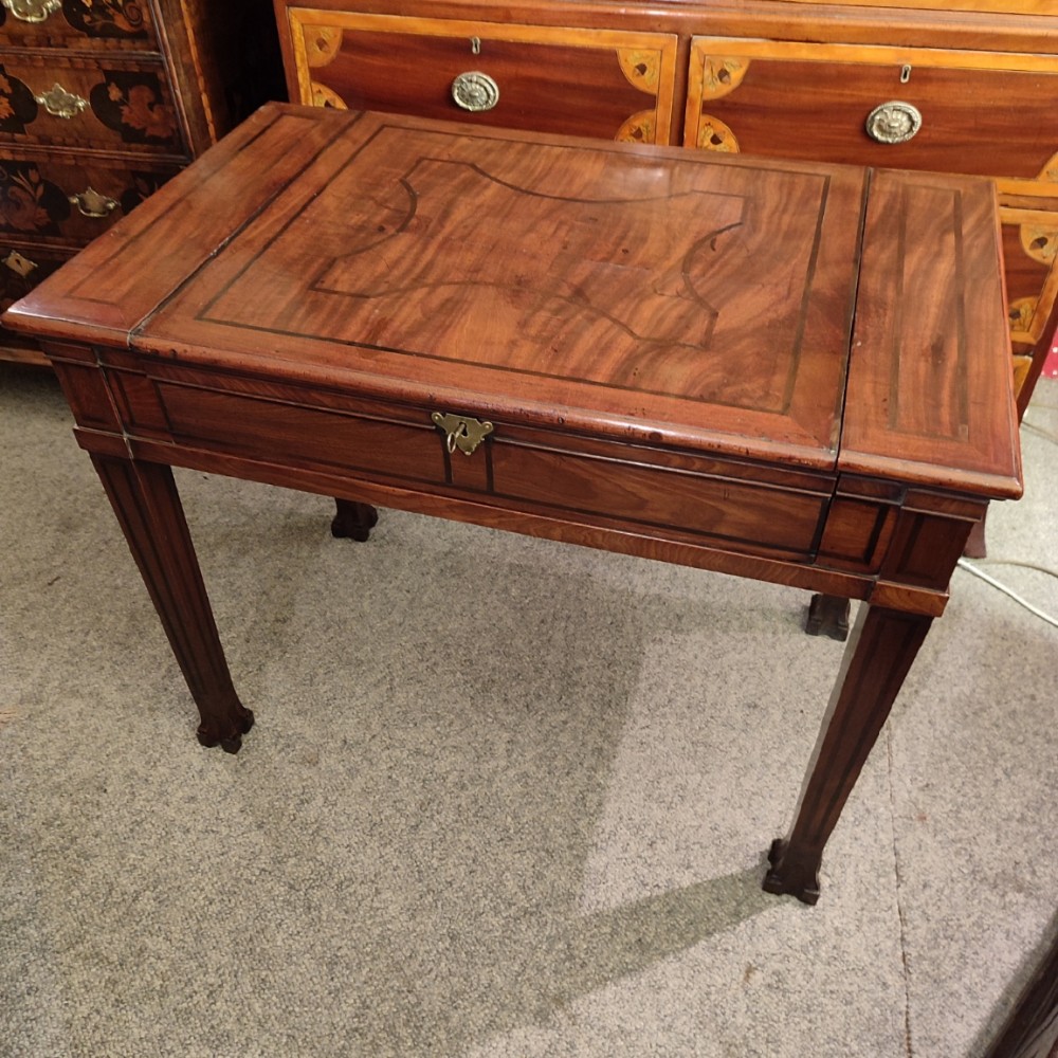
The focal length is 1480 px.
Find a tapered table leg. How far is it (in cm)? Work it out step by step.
Pixel: (177, 591)
Edges: (128, 460), (236, 750)
Apparent size = √((236 - 128)² + (750 - 460)²) = 309 px
Real size ≈ 37.4 cm
Distance = focal length × real size / apparent size = 1480 × 37.4 / 309 = 179.1 cm
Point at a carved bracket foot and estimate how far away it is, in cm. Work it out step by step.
Pixel: (791, 874)
Edges: (768, 852), (817, 899)
Apparent size = √((817 - 768)² + (899 - 852)²) = 68 px
Real size ≈ 8.3 cm
Distance = focal length × real size / apparent size = 1480 × 8.3 / 68 = 180.6 cm
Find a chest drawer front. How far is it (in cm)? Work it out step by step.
Pixel: (489, 72)
Edges: (292, 50), (670, 91)
Apparent size = √((670 - 292)² + (91 - 50)²) = 380 px
Real size ≈ 51.5 cm
Distance = focal length × real size / apparent size = 1480 × 51.5 / 380 = 200.6 cm
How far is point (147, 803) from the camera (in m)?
1.93
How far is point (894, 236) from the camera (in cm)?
165.8
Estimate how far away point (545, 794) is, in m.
1.95
